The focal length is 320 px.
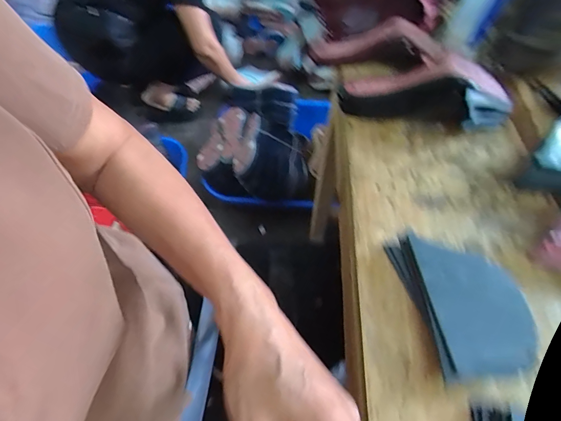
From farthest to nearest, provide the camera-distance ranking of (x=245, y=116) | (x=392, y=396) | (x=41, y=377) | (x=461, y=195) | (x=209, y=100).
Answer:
(x=209, y=100) > (x=245, y=116) > (x=461, y=195) > (x=392, y=396) > (x=41, y=377)

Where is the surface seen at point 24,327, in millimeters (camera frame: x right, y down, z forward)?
(-117, 53, 144)

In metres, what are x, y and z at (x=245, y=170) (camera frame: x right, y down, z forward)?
(-0.104, -0.121, 0.951)

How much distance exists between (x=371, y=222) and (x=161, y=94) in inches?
50.57

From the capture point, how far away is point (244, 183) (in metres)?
0.996

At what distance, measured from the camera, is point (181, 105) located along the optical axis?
144.6 centimetres

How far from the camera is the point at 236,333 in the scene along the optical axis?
0.616ft

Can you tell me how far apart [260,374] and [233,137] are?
92.0cm

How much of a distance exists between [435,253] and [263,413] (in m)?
0.225

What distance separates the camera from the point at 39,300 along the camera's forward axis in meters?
0.152

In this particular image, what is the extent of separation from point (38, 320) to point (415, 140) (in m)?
0.431

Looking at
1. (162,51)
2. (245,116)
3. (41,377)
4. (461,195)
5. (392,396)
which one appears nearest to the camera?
(41,377)

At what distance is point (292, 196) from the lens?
3.242 feet

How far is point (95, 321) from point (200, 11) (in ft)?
3.726

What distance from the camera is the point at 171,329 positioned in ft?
1.017

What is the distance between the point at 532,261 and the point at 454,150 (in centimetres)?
16.3

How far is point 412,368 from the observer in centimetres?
27.0

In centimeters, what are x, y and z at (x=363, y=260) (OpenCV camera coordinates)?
(8.7, 5.2, 32.9)

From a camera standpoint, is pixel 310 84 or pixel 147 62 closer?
pixel 147 62

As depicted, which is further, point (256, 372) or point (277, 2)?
point (277, 2)

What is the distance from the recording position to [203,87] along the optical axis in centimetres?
149.4

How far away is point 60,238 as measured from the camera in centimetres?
16.9

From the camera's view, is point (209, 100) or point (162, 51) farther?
point (209, 100)
